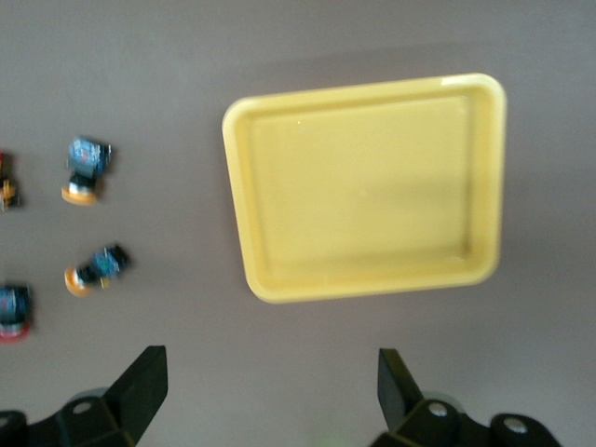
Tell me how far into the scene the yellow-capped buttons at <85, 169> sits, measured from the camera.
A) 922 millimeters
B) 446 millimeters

B

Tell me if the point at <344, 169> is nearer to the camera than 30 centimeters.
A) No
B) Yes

A

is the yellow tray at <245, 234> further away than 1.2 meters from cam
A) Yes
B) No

B

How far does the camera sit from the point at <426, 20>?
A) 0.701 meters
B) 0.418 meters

B

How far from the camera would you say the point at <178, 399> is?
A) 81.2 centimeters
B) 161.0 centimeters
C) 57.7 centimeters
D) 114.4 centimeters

C

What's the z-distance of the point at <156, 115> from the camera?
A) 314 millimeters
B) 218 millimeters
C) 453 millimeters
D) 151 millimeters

C

